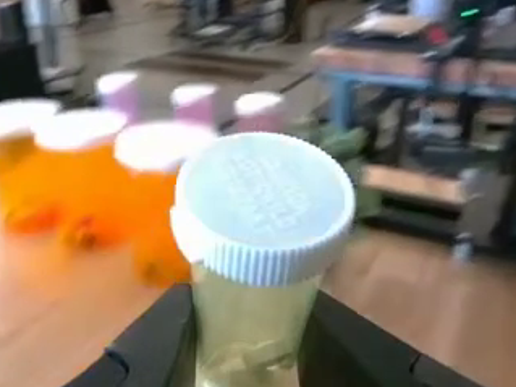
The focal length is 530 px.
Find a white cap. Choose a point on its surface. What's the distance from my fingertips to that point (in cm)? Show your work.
Where the fingertips would meet: at (254, 313), depth: about 11.0 cm
White cap: at (264, 201), depth: about 7.2 cm
Forward = object depth - fingertip depth = 7.2 - 11.0 = -3.8 cm
Right of the fingertips: about -0.2 cm
Down from the fingertips: about -2.2 cm
Total distance = sqrt(forward^2 + right^2 + down^2) = sqrt((-3.8)^2 + (-0.2)^2 + (-2.2)^2) = 4.4 cm
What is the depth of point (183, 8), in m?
5.839
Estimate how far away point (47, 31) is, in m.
4.300
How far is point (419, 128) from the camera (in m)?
2.505
